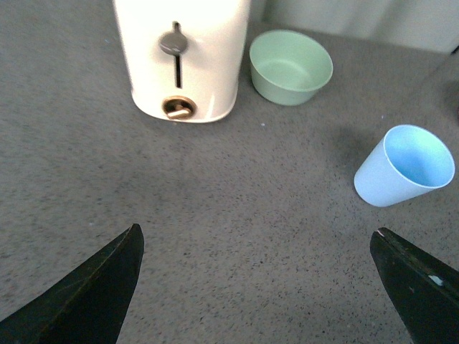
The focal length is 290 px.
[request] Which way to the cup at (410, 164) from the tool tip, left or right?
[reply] right
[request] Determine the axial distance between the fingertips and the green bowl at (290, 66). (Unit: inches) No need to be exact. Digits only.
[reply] 16
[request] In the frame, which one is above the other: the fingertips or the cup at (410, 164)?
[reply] the cup at (410, 164)
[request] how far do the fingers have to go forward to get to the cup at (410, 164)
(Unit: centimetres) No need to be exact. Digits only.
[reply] 22
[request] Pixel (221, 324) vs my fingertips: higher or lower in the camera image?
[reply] lower
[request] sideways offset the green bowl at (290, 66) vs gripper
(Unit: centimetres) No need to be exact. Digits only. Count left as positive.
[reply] -9
